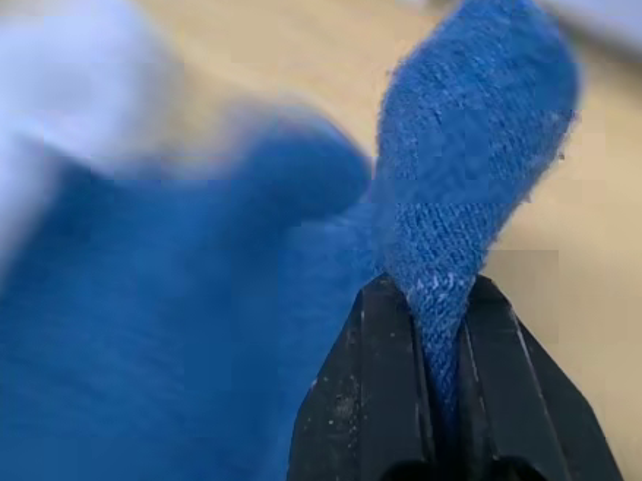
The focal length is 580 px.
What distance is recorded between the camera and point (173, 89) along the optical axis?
0.583 feet

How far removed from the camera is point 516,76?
0.078 meters

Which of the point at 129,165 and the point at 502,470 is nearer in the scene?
the point at 502,470

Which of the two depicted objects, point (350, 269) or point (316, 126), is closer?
point (350, 269)

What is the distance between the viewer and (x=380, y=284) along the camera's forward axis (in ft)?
0.276

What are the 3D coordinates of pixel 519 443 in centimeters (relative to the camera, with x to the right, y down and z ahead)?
(2.1, 2.2, 6.0)

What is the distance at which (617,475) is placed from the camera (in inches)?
2.30

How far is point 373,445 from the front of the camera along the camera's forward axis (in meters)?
0.061

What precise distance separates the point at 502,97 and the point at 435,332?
3.4 centimetres

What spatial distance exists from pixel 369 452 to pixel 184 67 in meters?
0.153

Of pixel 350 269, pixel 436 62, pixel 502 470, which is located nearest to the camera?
pixel 502 470

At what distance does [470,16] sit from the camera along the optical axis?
0.084m

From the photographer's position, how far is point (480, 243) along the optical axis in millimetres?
80

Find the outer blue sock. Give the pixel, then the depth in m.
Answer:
(468, 125), 0.078 m

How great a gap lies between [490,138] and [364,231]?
5.3 cm

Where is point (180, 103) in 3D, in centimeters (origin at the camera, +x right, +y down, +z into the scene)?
(-4.2, -4.2, 17.6)

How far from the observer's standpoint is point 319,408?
67mm

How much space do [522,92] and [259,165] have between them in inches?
3.39
